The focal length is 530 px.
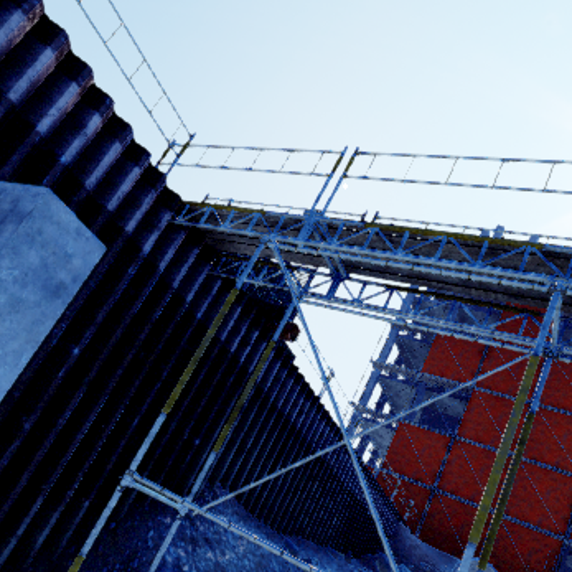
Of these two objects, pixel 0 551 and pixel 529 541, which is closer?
pixel 0 551

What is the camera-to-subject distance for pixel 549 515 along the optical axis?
31.5 m

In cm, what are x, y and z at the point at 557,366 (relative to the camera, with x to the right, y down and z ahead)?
(1883, 582, 3692)

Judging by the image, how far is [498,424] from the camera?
35827 millimetres

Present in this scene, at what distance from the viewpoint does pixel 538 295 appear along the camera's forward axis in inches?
288

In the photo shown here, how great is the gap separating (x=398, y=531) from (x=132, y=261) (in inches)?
896

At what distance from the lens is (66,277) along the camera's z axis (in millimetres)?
3584

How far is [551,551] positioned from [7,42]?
35760 millimetres

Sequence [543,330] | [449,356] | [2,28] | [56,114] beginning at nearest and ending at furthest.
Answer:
[543,330]
[2,28]
[56,114]
[449,356]

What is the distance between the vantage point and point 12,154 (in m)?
6.87

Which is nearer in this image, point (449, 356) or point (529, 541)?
point (529, 541)

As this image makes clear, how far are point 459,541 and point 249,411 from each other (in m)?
26.3

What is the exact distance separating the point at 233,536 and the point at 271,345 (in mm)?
5599

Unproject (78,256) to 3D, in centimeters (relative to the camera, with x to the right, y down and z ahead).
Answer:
(-144, -19, 364)

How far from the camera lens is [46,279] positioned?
3457 mm

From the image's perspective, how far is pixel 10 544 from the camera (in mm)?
7536

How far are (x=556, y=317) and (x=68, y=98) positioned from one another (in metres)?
6.95

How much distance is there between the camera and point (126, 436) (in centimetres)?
924

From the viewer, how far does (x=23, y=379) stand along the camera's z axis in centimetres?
738

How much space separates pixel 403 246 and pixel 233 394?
20.7ft

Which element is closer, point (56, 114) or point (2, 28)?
point (2, 28)

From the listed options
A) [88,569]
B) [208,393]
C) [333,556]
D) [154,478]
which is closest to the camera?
[88,569]

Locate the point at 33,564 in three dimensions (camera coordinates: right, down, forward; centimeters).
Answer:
(-409, 453, 793)
